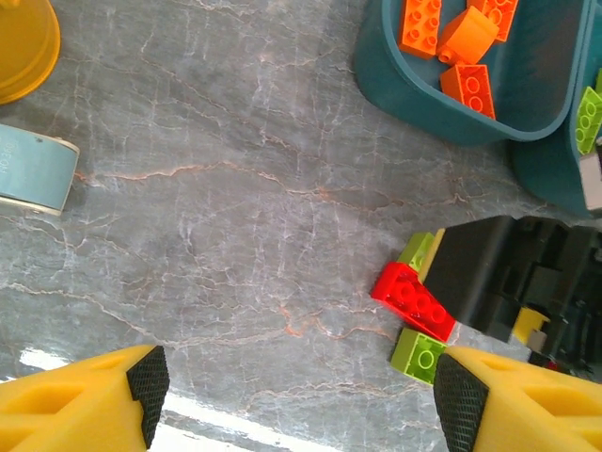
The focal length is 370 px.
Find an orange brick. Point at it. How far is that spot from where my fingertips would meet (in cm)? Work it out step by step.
Where the fingertips would meet: at (301, 363), depth ≈ 9.4 cm
Orange brick: at (467, 38), depth ≈ 29.3 cm
Ahead = object depth - fingertip depth = 29.3 - 9.4 = 19.9 cm
Right of the fingertips ≈ 13.5 cm
Down from the fingertips ≈ -18.5 cm
Straight-line distance = √(ahead² + right² + down²) = √(19.9² + 13.5² + (-18.5)²) = 30.3 cm
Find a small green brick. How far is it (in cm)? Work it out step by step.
Position in the image: (417, 353)
Edges: (410, 375), (426, 335)
Apparent span = √((426 - 410)² + (375 - 335)²) = 43 px
Physical span ≈ 3.1 cm
Depth = focal length · physical span / apparent span = 370 · 3.1 / 43 = 26.7 cm
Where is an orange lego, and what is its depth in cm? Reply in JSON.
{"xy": [419, 28], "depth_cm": 29.6}
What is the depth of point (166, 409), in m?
0.232
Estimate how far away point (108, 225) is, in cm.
22.8
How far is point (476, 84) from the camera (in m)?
0.298
